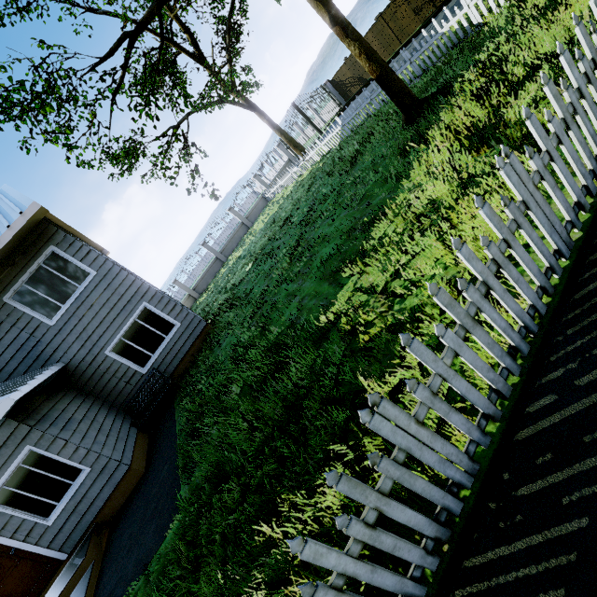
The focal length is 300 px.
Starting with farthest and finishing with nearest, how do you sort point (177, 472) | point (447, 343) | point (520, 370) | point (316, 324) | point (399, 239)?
point (177, 472)
point (316, 324)
point (399, 239)
point (520, 370)
point (447, 343)

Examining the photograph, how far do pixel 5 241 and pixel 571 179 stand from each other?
11613 millimetres

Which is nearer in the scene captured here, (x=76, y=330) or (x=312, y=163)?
(x=76, y=330)

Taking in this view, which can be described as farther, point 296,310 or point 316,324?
point 296,310

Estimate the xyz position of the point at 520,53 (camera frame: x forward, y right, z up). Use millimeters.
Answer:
(4793, 3572, 3932)

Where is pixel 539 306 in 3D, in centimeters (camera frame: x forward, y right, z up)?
(235, 190, -6)

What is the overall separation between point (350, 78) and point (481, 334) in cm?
2861

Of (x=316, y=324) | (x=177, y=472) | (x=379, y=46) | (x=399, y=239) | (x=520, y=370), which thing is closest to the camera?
(x=520, y=370)

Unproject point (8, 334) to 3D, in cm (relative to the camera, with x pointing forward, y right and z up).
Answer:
(859, -834, -103)

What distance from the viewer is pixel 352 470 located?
2805mm

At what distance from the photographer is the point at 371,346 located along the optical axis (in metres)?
3.66

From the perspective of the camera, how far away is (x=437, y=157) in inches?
189

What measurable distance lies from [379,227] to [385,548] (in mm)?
4689

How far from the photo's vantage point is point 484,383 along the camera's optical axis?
7.89 ft

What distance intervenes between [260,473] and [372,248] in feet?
12.0

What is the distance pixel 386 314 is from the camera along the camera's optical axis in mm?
3795

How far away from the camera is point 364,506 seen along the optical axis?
2.33 metres

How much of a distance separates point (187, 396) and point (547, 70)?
9.75 meters

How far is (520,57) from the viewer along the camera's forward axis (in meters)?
4.62

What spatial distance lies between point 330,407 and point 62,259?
9.71 metres

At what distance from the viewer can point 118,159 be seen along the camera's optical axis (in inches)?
670

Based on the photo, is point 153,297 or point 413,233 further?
point 153,297

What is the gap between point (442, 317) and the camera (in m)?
3.11
